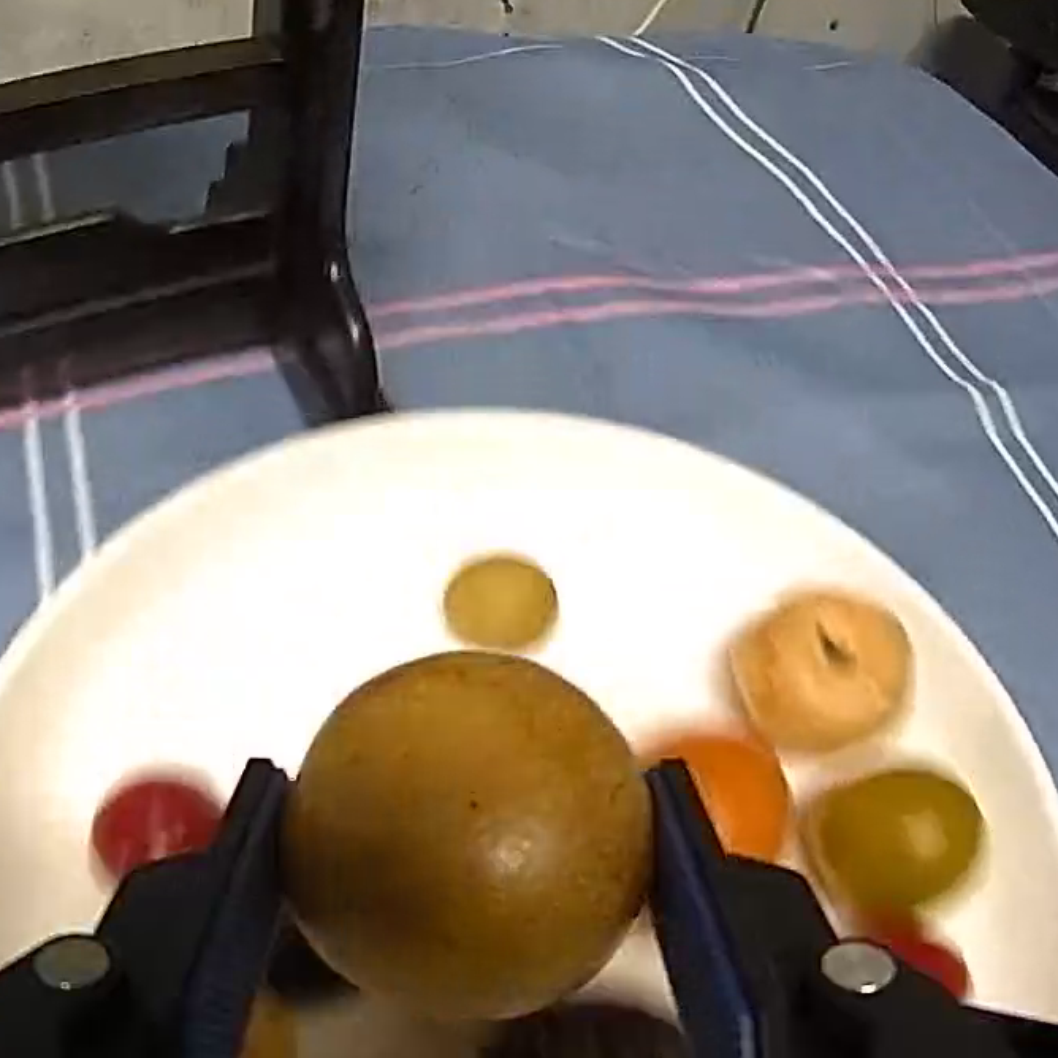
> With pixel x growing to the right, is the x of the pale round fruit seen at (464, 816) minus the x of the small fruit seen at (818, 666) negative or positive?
negative
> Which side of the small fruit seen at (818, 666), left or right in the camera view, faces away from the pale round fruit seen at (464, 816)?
right
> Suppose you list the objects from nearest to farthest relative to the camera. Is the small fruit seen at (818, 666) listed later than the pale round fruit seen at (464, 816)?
yes
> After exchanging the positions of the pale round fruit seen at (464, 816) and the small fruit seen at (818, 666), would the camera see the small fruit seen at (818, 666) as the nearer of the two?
yes
